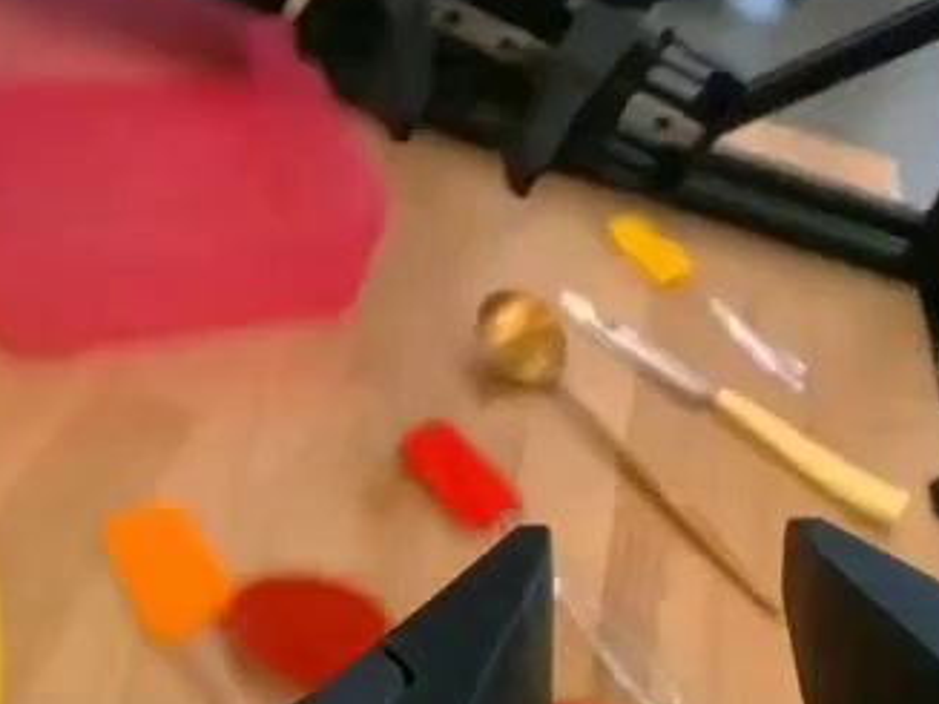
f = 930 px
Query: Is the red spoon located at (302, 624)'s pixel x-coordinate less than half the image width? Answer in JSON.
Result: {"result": "yes"}
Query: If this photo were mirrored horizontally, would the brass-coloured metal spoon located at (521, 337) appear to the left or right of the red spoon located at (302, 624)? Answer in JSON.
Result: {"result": "left"}
